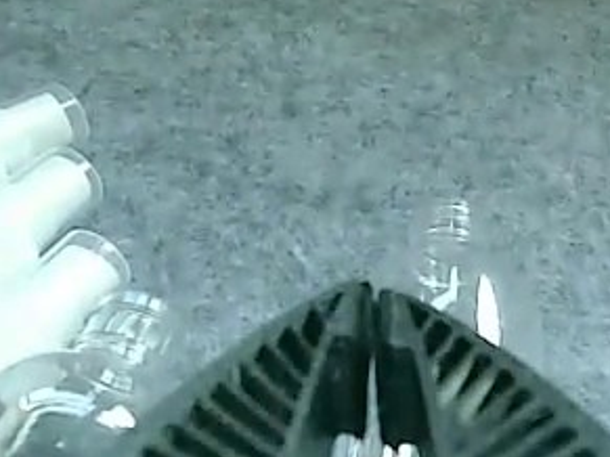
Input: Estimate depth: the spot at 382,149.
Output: The camera is 10.4 in from the spot at 382,149.
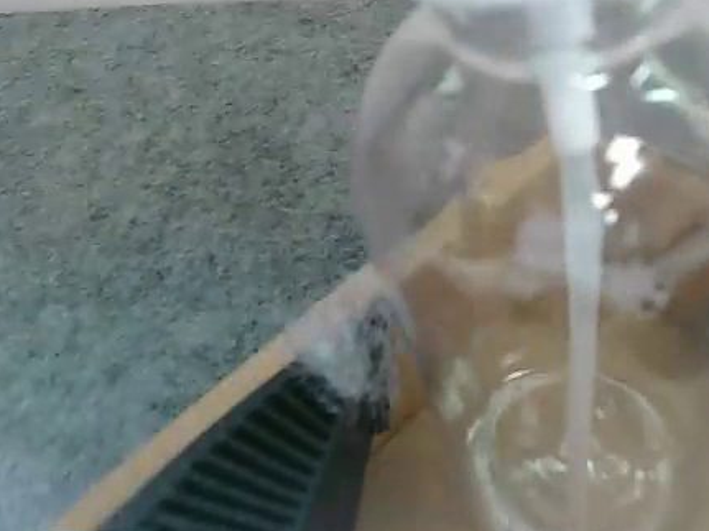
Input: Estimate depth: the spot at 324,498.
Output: The camera is 3.8 in from the spot at 324,498.
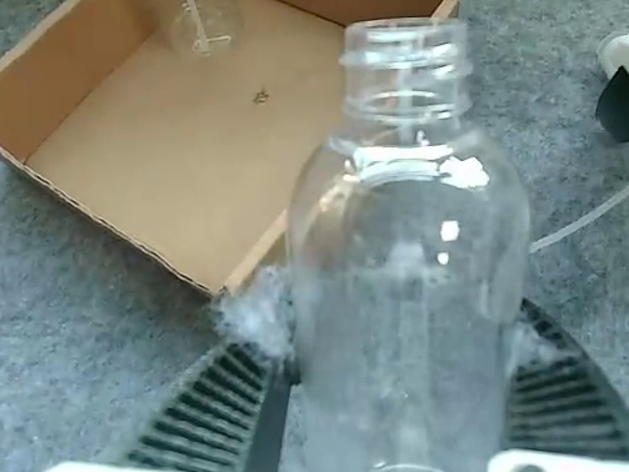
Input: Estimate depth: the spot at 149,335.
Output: The camera is 8.7 in from the spot at 149,335.
